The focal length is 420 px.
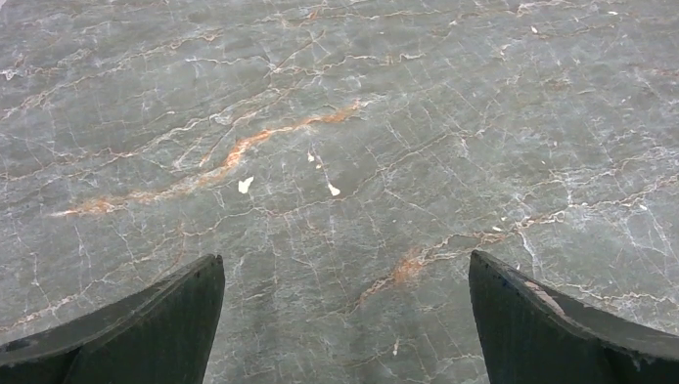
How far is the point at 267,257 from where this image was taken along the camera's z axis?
0.679 ft

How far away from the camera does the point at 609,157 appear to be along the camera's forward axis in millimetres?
229

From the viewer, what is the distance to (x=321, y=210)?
0.219 metres

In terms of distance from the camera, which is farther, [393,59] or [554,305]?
[393,59]

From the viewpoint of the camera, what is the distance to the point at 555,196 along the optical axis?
21.8 centimetres

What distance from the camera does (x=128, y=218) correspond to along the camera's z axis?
22.0 cm

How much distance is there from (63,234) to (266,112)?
4.90 inches

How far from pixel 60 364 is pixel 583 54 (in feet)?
1.006

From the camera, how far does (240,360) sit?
7.24 inches

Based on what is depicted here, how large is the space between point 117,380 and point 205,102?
0.201m

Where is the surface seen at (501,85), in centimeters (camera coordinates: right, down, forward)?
(9.9, -6.5, 25.7)

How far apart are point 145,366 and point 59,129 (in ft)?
0.696

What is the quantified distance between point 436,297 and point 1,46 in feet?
1.037

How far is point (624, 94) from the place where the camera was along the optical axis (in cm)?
25.1

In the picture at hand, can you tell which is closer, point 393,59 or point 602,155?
point 602,155

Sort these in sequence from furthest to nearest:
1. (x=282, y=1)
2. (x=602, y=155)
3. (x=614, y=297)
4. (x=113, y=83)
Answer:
1. (x=282, y=1)
2. (x=113, y=83)
3. (x=602, y=155)
4. (x=614, y=297)

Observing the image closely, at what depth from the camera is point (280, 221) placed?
21.6 cm

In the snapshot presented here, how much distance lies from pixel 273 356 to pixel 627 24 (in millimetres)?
304

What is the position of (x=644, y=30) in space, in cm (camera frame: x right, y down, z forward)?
(20.2, -10.7, 27.7)

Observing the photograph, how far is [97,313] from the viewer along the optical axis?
0.094 m

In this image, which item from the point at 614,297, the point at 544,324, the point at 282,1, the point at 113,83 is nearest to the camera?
the point at 544,324

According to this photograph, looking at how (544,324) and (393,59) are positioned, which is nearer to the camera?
(544,324)

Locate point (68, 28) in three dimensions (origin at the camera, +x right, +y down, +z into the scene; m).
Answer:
(-0.181, -0.109, 0.291)
